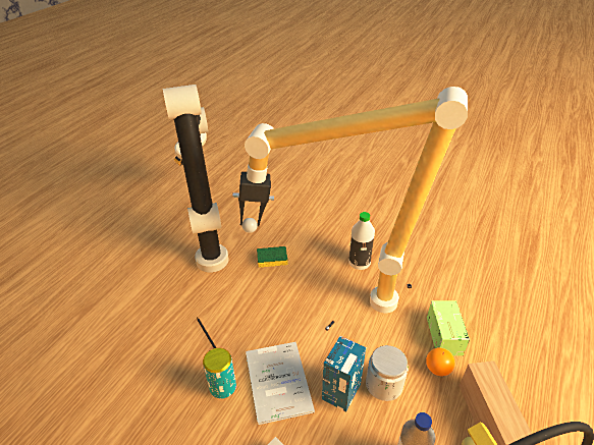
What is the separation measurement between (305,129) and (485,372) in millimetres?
680

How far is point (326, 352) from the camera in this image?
118.6 centimetres

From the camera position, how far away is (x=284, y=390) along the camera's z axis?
43.10 inches

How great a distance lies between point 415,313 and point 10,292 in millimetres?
1199

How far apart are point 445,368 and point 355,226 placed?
45.8 cm

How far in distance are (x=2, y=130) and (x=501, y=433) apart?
2335mm

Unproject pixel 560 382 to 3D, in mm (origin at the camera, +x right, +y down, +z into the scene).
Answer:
(642, 389, 1119)

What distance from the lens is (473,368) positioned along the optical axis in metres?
1.043

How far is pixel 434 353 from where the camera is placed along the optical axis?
111.6 cm

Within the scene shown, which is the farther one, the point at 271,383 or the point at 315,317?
the point at 315,317

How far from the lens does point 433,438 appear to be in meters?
0.872

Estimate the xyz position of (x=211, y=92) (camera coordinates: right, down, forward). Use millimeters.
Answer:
(-456, -694, 2422)

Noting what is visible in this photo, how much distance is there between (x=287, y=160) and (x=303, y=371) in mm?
993

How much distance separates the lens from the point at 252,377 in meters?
1.122

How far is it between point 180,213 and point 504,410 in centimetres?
117.2

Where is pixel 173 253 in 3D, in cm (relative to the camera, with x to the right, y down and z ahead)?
(-40.3, 10.0, 147.9)

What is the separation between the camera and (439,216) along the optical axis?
5.279 feet

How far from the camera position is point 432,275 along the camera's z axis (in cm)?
139.4

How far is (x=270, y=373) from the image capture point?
1.131 m
